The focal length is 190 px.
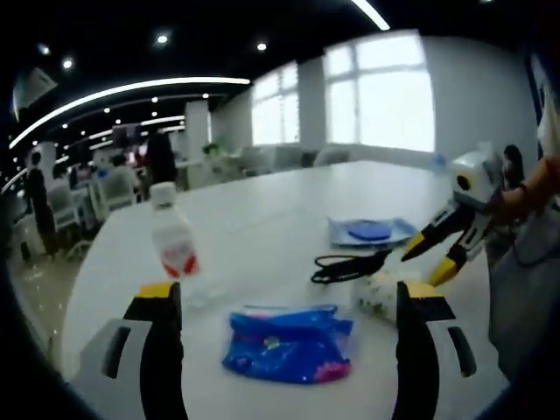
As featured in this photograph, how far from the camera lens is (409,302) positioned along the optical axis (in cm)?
6.8

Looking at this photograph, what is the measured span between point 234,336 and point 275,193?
63.8 cm

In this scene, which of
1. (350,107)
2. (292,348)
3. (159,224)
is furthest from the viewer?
(350,107)

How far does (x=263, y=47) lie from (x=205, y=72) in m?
1.94

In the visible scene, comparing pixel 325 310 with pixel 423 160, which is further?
pixel 423 160

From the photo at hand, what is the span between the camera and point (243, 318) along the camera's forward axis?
0.16 meters

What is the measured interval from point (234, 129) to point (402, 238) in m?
5.61

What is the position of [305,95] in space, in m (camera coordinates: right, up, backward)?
(0.334, 1.953, -2.906)

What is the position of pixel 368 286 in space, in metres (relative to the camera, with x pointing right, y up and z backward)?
(0.098, -0.098, -0.193)

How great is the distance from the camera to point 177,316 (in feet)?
0.23

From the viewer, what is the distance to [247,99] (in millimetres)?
4320

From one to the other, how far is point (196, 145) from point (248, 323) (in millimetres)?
5659

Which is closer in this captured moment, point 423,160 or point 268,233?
point 268,233

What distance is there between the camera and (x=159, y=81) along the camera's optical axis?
241.9 centimetres

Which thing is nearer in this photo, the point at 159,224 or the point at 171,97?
the point at 159,224

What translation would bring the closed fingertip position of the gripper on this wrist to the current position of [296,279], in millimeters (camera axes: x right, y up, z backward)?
(17, -69, -157)

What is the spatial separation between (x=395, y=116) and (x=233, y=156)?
8.846 ft

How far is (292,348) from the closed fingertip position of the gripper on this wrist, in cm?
9.8

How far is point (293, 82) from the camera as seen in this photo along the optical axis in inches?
119.93

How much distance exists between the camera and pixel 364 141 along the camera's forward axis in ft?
7.87

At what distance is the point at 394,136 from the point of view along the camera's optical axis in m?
2.03

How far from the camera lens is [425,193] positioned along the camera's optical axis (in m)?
0.70

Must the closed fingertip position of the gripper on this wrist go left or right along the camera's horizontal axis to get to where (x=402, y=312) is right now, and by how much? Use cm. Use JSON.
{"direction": "right", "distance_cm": 6.0}

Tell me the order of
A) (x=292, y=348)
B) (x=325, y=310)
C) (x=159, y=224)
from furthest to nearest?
(x=325, y=310) → (x=159, y=224) → (x=292, y=348)

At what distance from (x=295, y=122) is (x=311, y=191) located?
2956 millimetres

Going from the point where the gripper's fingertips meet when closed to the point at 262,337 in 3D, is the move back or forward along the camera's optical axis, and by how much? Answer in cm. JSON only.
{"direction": "forward", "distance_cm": 3.2}

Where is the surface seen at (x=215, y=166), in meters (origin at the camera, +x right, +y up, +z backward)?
(-1.263, 0.680, -3.076)
